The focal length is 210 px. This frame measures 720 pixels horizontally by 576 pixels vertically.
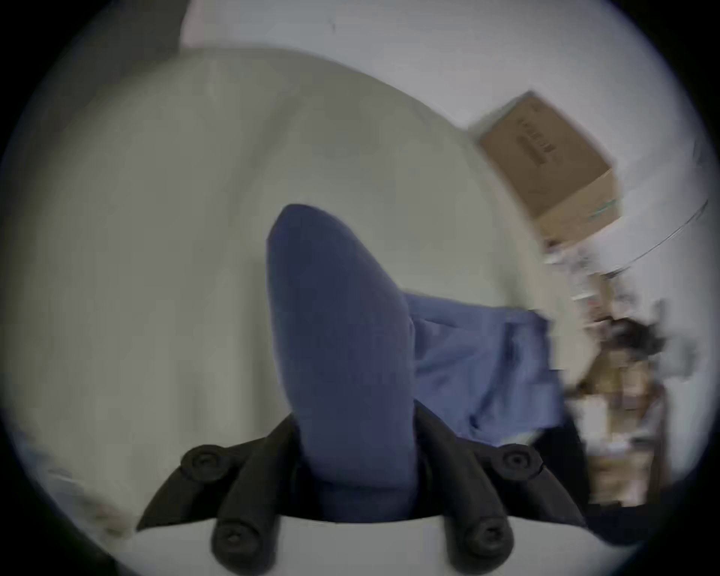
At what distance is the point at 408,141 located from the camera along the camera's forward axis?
0.37m

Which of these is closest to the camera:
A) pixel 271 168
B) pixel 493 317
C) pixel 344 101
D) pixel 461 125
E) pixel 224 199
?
pixel 224 199

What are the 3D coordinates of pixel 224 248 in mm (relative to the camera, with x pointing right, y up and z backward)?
(-111, 33, -150)

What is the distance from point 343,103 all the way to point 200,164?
342 millimetres

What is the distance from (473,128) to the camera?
808mm

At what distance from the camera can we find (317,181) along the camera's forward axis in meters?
0.21

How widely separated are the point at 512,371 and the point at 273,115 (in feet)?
1.63

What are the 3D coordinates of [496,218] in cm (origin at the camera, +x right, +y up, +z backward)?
(29.6, 15.3, -38.7)

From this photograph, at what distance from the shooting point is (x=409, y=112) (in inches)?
19.41

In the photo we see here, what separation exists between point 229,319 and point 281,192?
5.17 inches

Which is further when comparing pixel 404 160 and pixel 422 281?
pixel 404 160

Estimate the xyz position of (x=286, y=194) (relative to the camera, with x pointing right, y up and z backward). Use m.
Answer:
(-0.074, 0.095, -0.192)

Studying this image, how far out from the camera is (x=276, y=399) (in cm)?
12.8

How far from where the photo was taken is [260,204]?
0.18 m

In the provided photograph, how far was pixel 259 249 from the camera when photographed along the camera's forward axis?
16.2 centimetres

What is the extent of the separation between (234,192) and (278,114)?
0.19m

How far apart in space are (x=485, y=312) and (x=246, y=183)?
1.004 feet

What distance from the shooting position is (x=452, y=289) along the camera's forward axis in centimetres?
22.9

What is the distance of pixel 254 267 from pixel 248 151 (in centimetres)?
15.6

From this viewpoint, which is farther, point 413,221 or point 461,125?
point 461,125

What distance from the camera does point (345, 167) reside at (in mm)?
243

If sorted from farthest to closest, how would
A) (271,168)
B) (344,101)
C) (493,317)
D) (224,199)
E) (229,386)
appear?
(344,101)
(493,317)
(271,168)
(224,199)
(229,386)

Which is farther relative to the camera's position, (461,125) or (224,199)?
(461,125)
